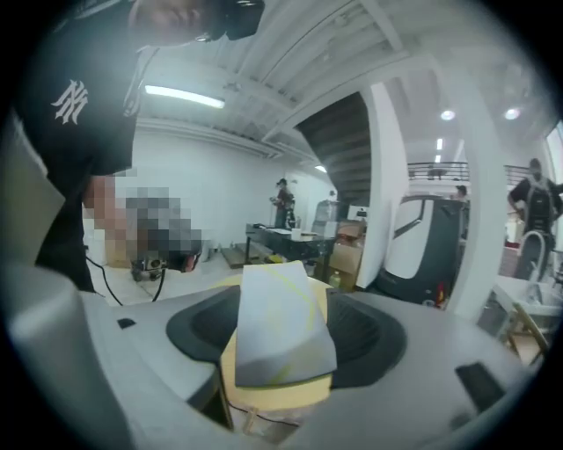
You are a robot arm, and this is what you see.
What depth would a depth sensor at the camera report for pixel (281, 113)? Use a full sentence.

In this image, the depth of pixel (281, 113) is roughly 1.95 m.

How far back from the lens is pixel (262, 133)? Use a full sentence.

Seen from the camera, pixel (262, 133) lies at a depth of 2.48 m.

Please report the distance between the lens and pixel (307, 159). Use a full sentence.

The scene depth at pixel (307, 159) is 3.23 m.

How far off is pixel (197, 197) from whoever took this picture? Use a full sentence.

Pixel (197, 197) sits 2.47 m from the camera.

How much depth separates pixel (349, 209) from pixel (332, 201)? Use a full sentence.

The additional distance from the camera to pixel (332, 201), beyond pixel (349, 209), is 0.37 m.

